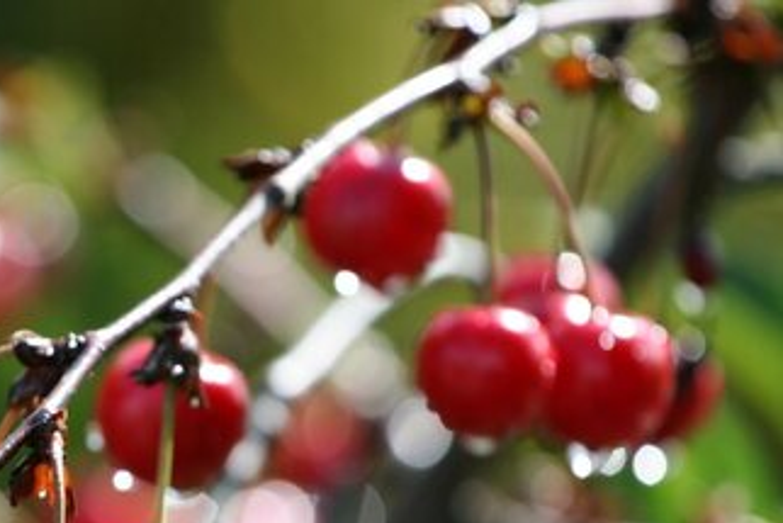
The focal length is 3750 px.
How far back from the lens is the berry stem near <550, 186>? 0.308 m
